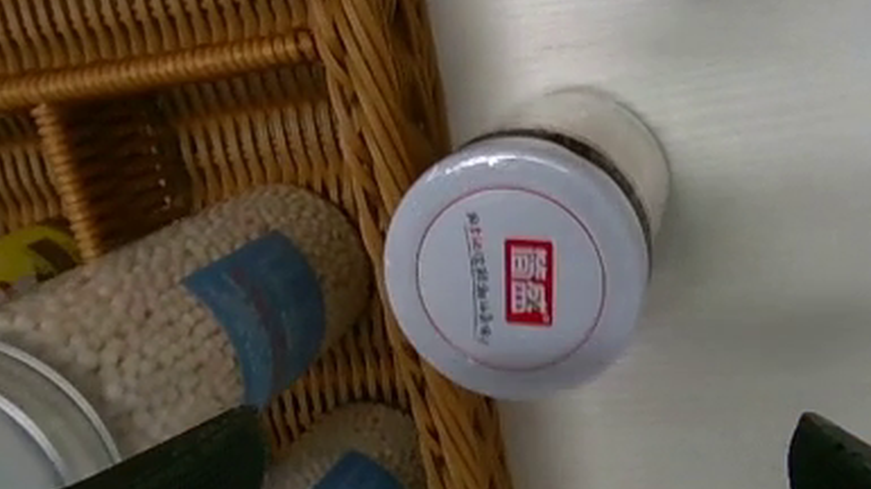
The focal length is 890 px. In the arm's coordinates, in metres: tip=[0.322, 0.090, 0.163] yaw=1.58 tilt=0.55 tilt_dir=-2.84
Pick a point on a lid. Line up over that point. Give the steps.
Lid: pixel (519, 261)
Where the gripper would land: (581, 311)
Error right in the image ≈ -0.015 m
Error up in the image ≈ 0.011 m
Image right, in the arm's axes = (cos(yaw), sin(yaw)) = (cos(1.58), sin(1.58)) = (-0.009, 1.000)
Image up, in the arm's axes = (-sin(yaw), cos(yaw)) = (-1.000, -0.009)
Move = error right * image right + error up * image up = -0.015 * (-0.009, 1.000) + 0.011 * (-1.000, -0.009) = (-0.011, -0.015) m
Target = tip + move = (0.322, 0.090) + (-0.011, -0.015) = (0.311, 0.075) m
Length of the move = sqrt((-0.011)^2 + (-0.015)^2) = 0.019 m
Lined up before the move (within 0.02 m)? 0.019 < 0.02, so yes
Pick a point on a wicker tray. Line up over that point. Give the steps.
Wicker tray: pixel (132, 1)
Where the gripper would land: (581, 311)
Error right in the image ≈ -0.163 m
Error up in the image ≈ 0.066 m
Image right, in the arm's axes = (cos(yaw), sin(yaw)) = (cos(1.58), sin(1.58)) = (-0.009, 1.000)
Image up, in the arm's axes = (-sin(yaw), cos(yaw)) = (-1.000, -0.009)
Move = error right * image right + error up * image up = -0.163 * (-0.009, 1.000) + 0.066 * (-1.000, -0.009) = (-0.065, -0.164) m
Target = tip + move = (0.322, 0.090) + (-0.065, -0.164) = (0.257, -0.074) m
Length of the move = sqrt((-0.065)^2 + (-0.164)^2) = 0.176 m
Lined up before the move (within 0.02 m)? 0.176 >= 0.02, so no
